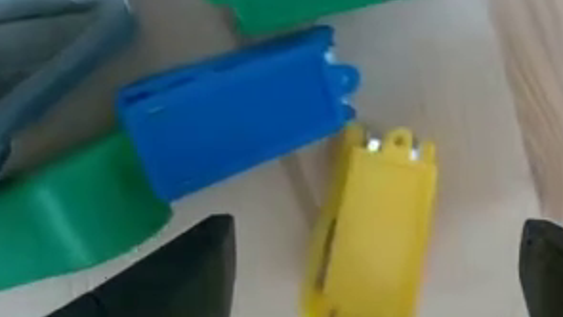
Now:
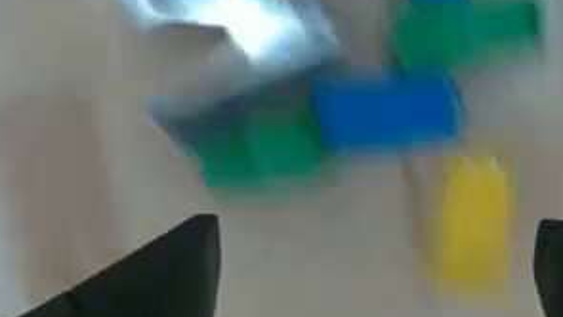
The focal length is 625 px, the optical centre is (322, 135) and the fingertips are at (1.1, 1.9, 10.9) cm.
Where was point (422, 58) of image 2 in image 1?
[271, 8]
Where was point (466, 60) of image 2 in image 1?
[343, 4]
